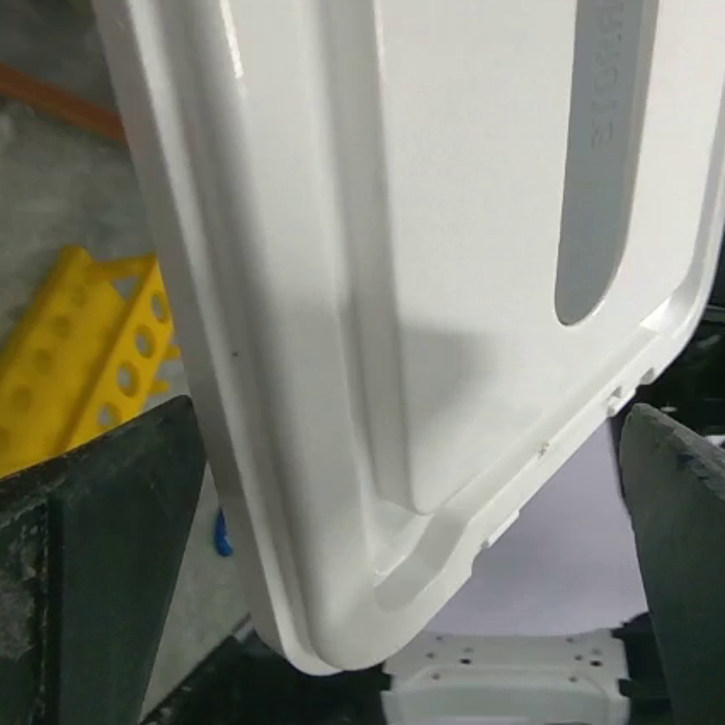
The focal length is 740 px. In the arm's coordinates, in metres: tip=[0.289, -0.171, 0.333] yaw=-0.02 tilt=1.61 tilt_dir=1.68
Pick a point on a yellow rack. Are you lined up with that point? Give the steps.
Yellow rack: pixel (68, 383)
Going straight down, the gripper lands at: (402, 408)
Offset right in the image ≈ 0.172 m (as if seen from straight overhead; perspective puts the point's pixel left of the landing spot)
Offset up in the image ≈ 0.230 m
Image right, in the arm's axes = (cos(yaw), sin(yaw)) = (cos(-0.02), sin(-0.02)) = (1.000, -0.020)
Image up, in the arm's axes = (-sin(yaw), cos(yaw)) = (0.020, 1.000)
Move = offset right × image right + offset up × image up = 0.172 × (1.000, -0.020) + 0.230 × (0.020, 1.000) = (0.177, 0.227) m
Goal = tip + move = (0.289, -0.171) + (0.177, 0.227) = (0.466, 0.056) m
Distance to move = √(0.177² + 0.227²) = 0.288 m
Lined up (within 0.02 m)? 0.288 ≥ 0.02, so no
